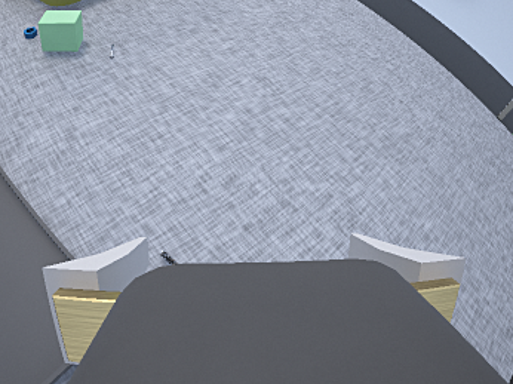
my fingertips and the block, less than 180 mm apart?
no

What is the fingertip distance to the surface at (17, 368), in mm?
Measured at the fingertips, my distance to the surface at (17, 368) is 179 mm.

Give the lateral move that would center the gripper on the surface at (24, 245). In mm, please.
The sideways correction needed to align the end effector with the surface at (24, 245) is 162 mm to the left.

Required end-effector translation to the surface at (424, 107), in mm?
Seen from the gripper's frame, the fingertips reach the surface at (424, 107) by moving 279 mm to the right, 89 mm up and 316 mm forward.

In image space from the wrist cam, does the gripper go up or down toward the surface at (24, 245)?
In the wrist camera image, pointing straight at the surface at (24, 245) requires the gripper to move down.

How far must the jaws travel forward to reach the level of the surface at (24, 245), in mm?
Depth-wise, along the approach, the surface at (24, 245) lies in front of the fingers by 72 mm.

